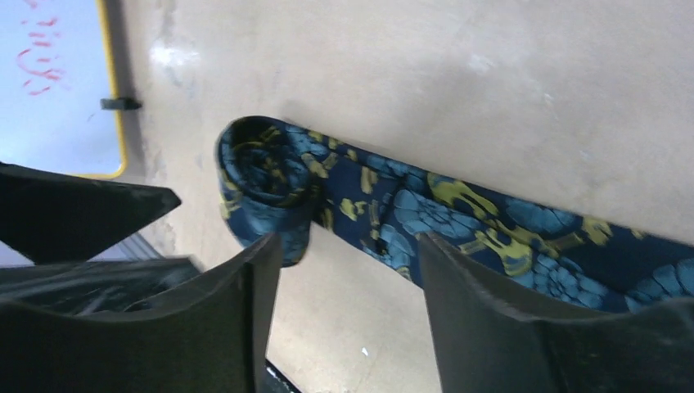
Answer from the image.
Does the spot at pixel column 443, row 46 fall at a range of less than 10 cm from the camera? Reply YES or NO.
NO

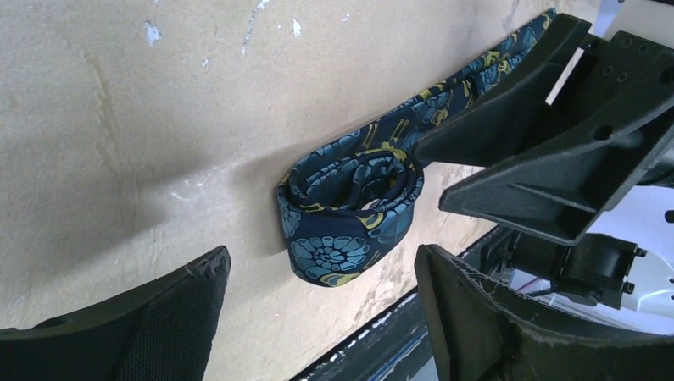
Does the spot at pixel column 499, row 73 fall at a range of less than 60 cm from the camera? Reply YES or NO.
YES

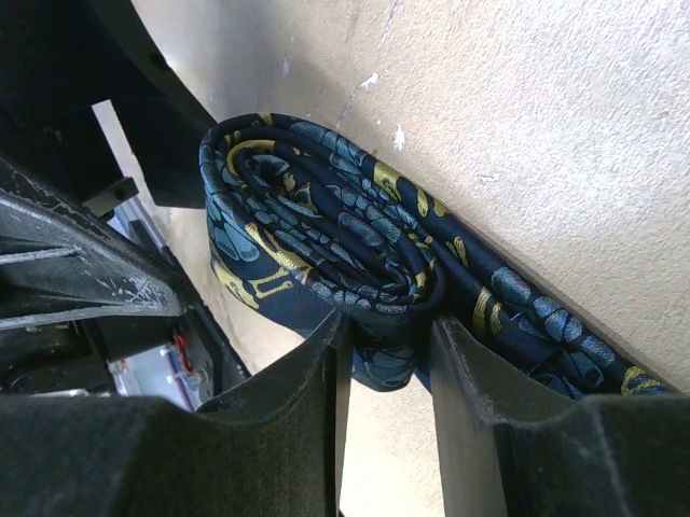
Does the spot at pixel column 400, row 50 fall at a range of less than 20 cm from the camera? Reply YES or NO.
YES

